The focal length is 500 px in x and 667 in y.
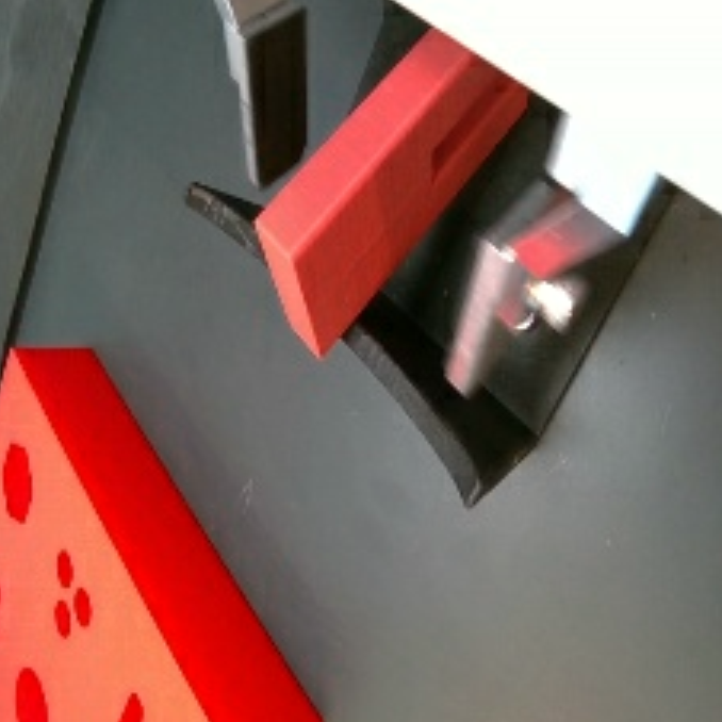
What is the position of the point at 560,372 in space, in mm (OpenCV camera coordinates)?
(68, 3, 175)

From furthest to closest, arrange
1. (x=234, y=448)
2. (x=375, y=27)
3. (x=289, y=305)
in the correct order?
(x=234, y=448) → (x=375, y=27) → (x=289, y=305)

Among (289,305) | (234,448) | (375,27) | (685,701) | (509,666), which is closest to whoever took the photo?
(289,305)

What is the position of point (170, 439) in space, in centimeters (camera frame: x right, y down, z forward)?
(-11.0, 3.4, 28.3)

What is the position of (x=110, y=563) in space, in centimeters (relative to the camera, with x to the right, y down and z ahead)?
(-12.0, 7.3, 23.2)

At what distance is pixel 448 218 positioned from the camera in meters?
0.193

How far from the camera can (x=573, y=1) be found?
0.069m

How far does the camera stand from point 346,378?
225 millimetres

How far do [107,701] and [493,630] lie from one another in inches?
7.24

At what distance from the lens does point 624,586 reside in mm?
173

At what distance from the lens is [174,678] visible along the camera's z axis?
211mm

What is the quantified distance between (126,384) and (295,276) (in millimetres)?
223

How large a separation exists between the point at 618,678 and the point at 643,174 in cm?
14.3

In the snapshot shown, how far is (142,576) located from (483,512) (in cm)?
15.6

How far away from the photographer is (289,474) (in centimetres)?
24.2

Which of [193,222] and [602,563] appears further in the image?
[193,222]

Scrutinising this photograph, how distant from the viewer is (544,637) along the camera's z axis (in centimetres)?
18.6

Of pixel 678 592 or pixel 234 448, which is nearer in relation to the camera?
pixel 678 592

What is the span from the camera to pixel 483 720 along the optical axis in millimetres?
197

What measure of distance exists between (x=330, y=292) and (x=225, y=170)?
0.494ft

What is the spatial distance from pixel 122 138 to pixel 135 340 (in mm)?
96

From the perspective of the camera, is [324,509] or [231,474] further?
[231,474]

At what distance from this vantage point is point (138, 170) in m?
0.294
